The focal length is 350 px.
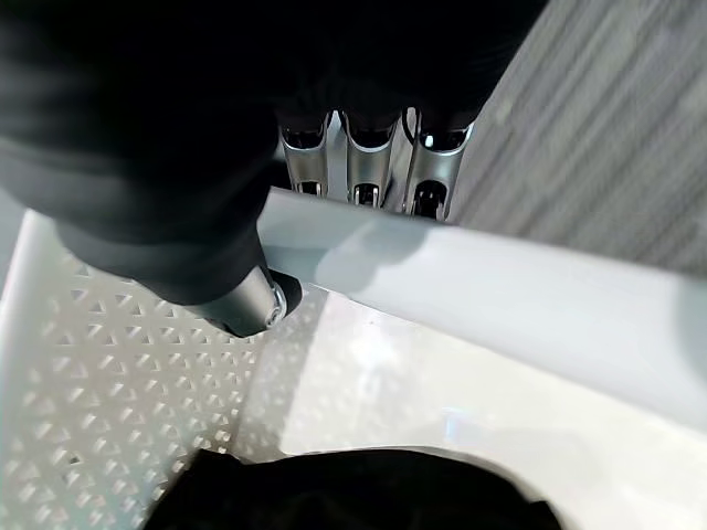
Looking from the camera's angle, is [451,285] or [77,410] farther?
[77,410]

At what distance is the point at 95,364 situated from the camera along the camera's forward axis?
14.2 cm

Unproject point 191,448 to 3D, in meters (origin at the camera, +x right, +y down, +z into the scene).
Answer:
(-0.086, 0.099, 0.207)

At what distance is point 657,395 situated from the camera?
2.76 inches

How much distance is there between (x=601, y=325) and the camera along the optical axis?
7.0 centimetres

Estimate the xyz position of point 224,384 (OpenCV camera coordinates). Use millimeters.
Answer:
(-69, 63, 215)

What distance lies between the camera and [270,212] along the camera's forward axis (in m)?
0.108

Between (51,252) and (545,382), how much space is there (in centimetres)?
21.0

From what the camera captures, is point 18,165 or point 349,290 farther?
point 349,290

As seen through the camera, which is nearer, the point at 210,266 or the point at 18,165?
the point at 18,165

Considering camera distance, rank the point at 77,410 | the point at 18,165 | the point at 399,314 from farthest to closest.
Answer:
the point at 77,410
the point at 399,314
the point at 18,165

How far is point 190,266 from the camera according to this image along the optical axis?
2.50 inches

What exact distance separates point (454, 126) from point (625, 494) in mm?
172

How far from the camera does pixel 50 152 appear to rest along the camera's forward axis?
4.1 cm

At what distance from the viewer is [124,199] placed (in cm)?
4.7

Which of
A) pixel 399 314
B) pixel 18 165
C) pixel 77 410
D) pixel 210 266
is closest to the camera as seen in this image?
pixel 18 165

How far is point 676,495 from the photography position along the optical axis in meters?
0.140

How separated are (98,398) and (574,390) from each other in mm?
211

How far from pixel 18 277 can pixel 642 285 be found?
6.68 inches

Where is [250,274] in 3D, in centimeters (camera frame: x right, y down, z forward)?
(-2.0, -0.2, 8.1)

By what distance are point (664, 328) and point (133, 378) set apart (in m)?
0.184

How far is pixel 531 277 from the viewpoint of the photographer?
7.5cm

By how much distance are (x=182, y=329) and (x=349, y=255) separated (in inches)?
4.74
